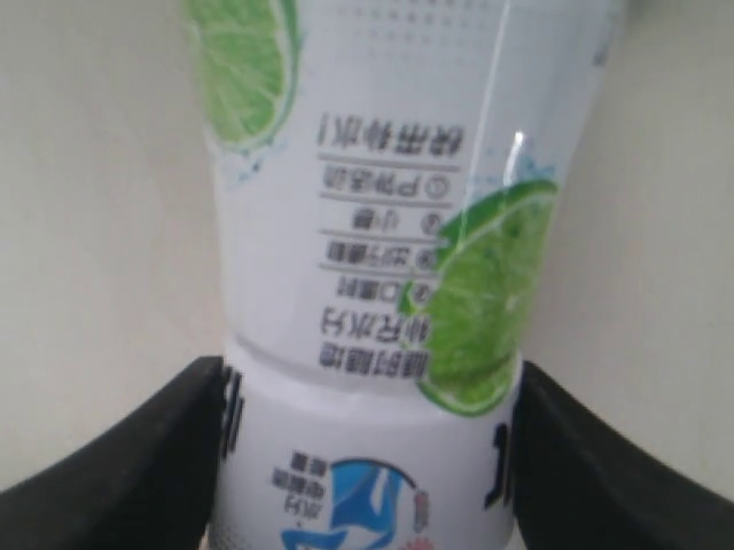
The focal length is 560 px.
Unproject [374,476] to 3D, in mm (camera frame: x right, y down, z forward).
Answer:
(1, 33, 82)

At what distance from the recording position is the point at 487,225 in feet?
0.245

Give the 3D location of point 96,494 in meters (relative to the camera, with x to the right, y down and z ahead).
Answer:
(-0.032, 0.029, 0.068)

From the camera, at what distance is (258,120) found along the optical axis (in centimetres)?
7.3

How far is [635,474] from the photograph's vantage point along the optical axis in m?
0.076

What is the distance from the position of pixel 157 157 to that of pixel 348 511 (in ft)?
0.317

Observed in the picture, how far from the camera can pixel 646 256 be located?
13.5 cm

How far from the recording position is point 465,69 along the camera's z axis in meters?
0.067

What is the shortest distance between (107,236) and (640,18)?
13.6 cm

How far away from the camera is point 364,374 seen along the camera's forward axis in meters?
0.078

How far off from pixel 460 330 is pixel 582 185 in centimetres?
7.0

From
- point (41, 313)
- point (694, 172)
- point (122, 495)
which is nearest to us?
point (122, 495)

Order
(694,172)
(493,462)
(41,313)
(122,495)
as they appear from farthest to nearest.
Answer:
(41,313) > (694,172) > (493,462) > (122,495)

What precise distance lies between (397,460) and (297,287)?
0.096 feet

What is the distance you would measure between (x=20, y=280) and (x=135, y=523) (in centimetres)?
10.4

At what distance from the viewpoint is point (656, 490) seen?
72 mm

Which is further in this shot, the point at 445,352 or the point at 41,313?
the point at 41,313

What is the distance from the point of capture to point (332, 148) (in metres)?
0.070

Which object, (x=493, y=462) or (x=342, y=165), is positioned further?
(x=493, y=462)

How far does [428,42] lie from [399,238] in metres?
0.024

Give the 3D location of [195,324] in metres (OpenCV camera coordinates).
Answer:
(-0.045, 0.020, 0.150)

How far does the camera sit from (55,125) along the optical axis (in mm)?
140

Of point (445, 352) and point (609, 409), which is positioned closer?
point (445, 352)
